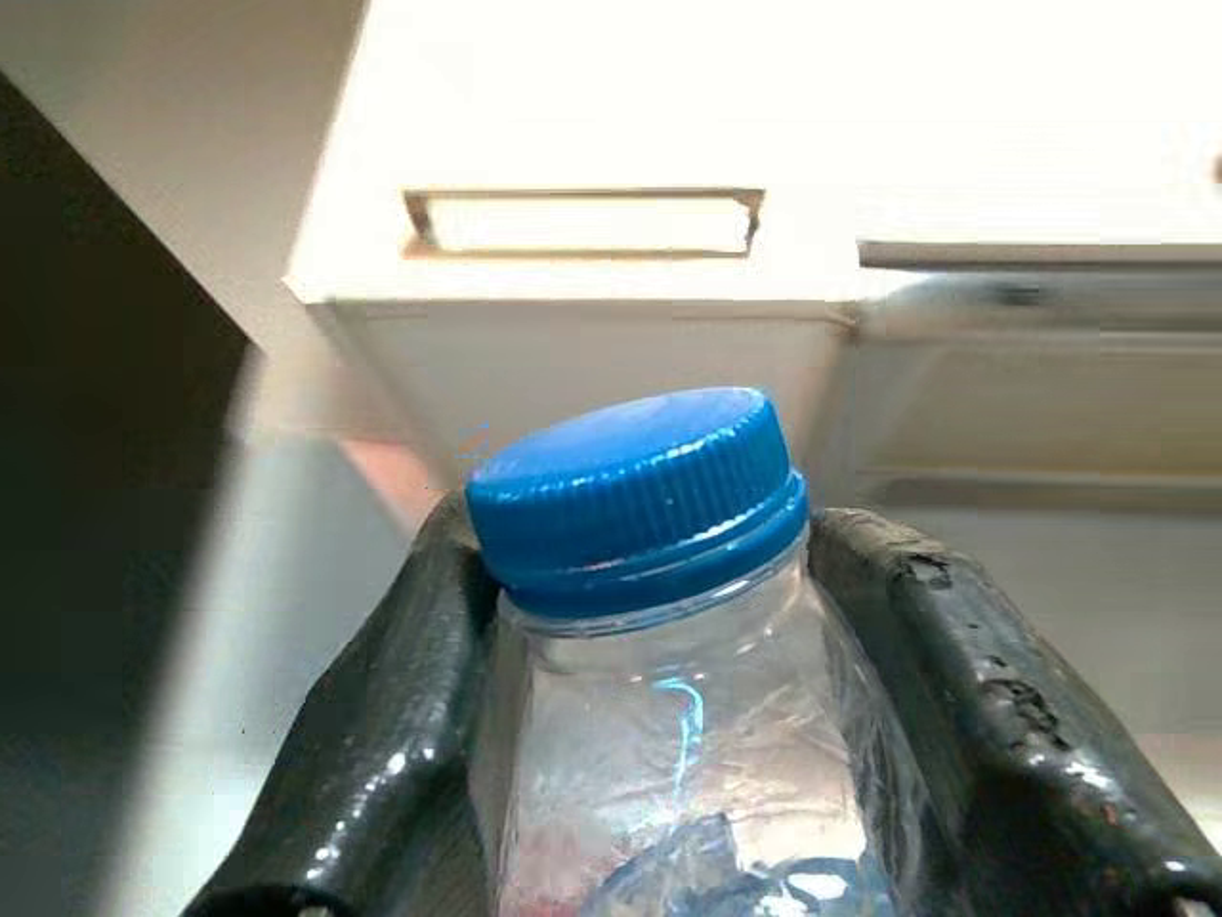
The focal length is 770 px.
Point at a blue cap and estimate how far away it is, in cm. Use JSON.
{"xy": [640, 478], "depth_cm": 6.5}
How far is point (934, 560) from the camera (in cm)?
7.2
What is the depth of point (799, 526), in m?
0.07
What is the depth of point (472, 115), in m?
0.46
